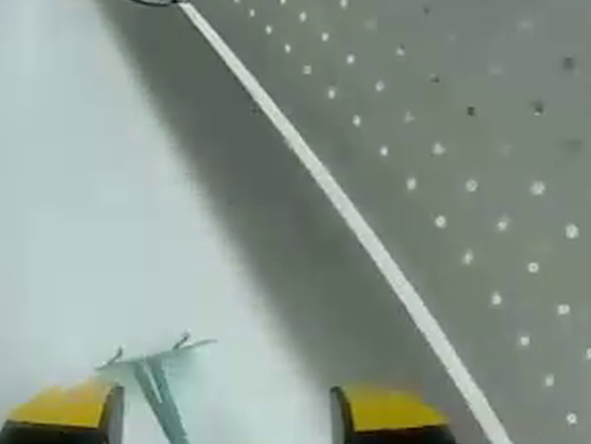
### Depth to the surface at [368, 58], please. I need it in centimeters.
Looks like 23.4 centimeters.

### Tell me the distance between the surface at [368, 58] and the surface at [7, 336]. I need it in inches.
Around 8.9 inches.

